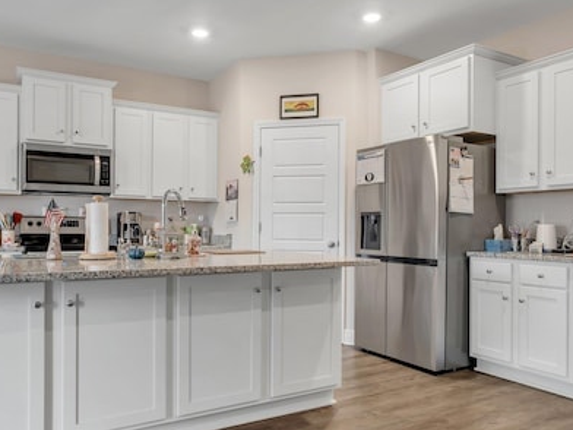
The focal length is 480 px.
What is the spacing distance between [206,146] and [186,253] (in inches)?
104

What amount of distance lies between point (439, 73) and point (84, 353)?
11.3 feet

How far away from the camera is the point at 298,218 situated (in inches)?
191

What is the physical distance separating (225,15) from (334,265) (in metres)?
2.47

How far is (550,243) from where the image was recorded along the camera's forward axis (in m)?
3.65

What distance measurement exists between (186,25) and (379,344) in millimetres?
3240

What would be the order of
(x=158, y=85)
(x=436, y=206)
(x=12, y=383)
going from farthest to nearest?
(x=158, y=85), (x=436, y=206), (x=12, y=383)

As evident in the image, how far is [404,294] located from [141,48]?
3.42 m

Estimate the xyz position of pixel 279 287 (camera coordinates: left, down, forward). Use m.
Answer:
(0.04, 0.41, 2.74)

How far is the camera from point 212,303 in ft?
8.24

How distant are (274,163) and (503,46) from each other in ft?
7.75

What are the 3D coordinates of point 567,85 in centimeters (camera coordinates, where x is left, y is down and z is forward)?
(-203, -93, 351)

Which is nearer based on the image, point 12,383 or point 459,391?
point 12,383

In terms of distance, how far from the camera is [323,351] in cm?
290

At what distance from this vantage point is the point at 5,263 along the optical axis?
2254mm

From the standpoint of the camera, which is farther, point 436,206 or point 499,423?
point 436,206

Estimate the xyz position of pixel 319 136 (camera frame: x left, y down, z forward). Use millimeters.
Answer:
(-327, -777, 4836)

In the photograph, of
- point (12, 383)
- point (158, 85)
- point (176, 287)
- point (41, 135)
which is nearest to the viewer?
point (12, 383)

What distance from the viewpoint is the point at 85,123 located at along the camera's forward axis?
4.64 m

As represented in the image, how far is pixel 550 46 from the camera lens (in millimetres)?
4012

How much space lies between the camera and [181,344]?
2402mm

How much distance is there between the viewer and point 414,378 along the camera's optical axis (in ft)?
11.8
